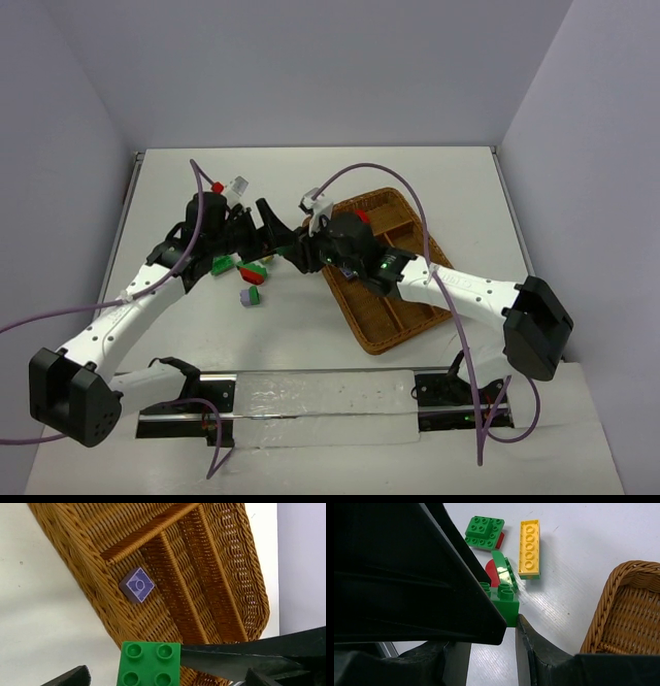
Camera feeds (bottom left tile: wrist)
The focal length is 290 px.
Is the closest approach of the TCP's axis to the wicker tray at x=186, y=549 within 2 inches?
a) No
b) Yes
Answer: a)
What's the left-right separation from the fingertips to the green four-stud brick at x=149, y=673?
Answer: left: 0.4 inches
Estimate the left/right move needed to align the gripper with the pale purple brick at x=137, y=586.
a) right: 1.9 inches
b) left: 1.9 inches
Answer: b)
From the fingertips, how far forward (along the gripper axis) is the pale purple brick at x=137, y=586?
a) 7.7 inches
b) 3.7 inches
c) 34.1 inches
d) 16.2 inches
Answer: a)
